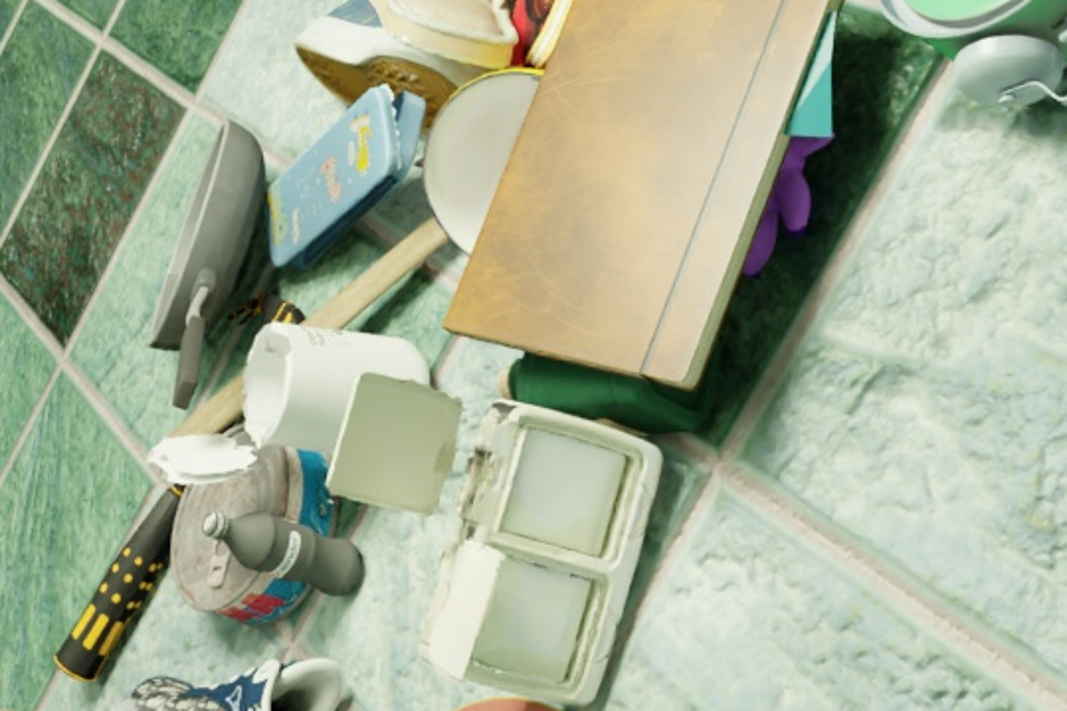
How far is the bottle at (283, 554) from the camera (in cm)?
111.1
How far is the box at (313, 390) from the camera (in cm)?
112.1
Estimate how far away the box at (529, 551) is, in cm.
88.9
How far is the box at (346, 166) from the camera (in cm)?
122.5
